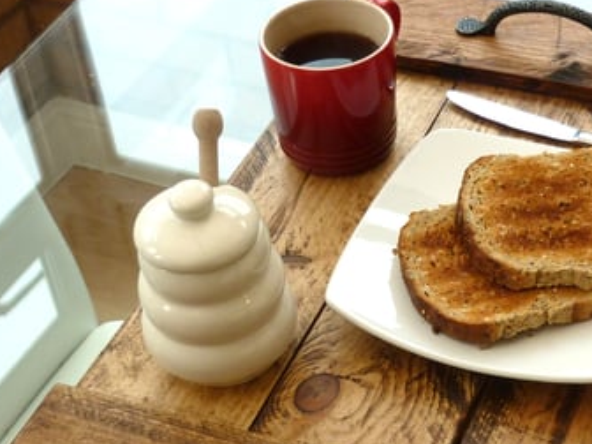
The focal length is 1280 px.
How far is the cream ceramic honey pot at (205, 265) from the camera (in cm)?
86.1
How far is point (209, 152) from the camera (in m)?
0.885
